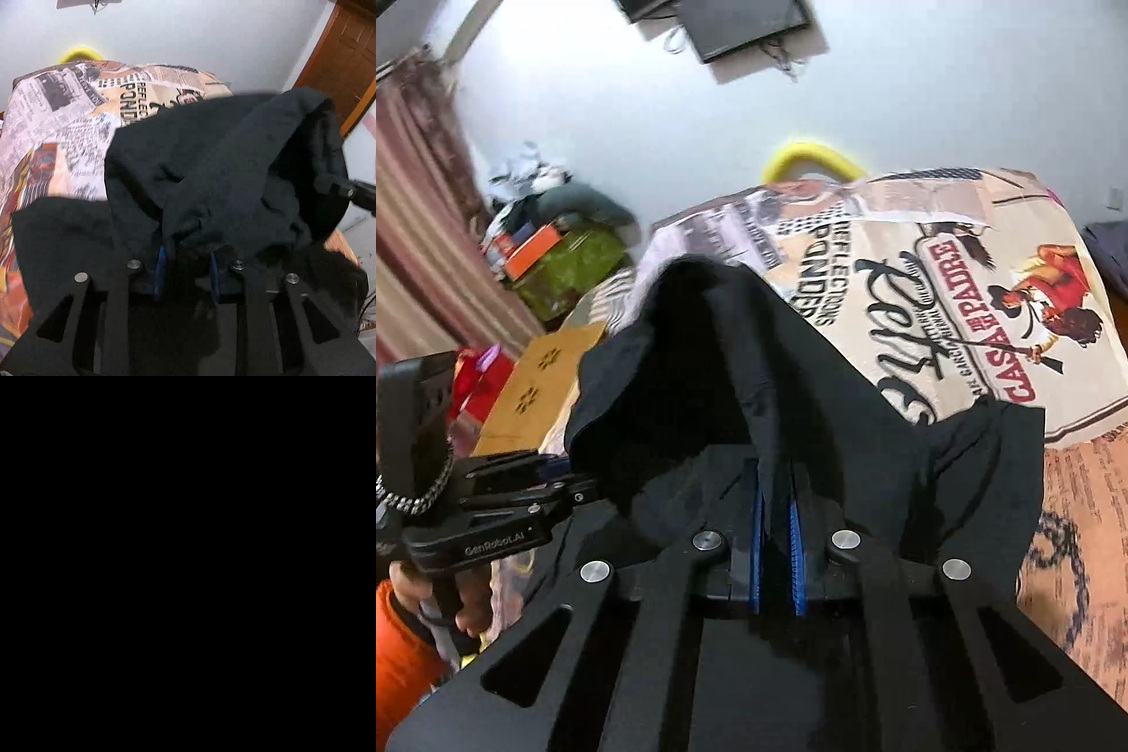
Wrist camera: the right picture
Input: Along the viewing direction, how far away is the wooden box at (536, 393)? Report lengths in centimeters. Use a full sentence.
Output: The estimated depth of the wooden box at (536, 393) from the camera is 75.6 cm.
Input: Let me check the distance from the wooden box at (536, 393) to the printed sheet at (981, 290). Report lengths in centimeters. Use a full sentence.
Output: The segment joining the wooden box at (536, 393) and the printed sheet at (981, 290) has a length of 91.0 cm.
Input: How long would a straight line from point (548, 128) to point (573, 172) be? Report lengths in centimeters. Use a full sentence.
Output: The distance of point (548, 128) from point (573, 172) is about 29.0 cm.
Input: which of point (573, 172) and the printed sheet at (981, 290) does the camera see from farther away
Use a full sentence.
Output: Of point (573, 172) and the printed sheet at (981, 290), the more distant from the viewpoint is point (573, 172).
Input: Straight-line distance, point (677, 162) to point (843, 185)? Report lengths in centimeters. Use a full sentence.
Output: Point (843, 185) lies at a distance from point (677, 162) of about 105.3 cm.
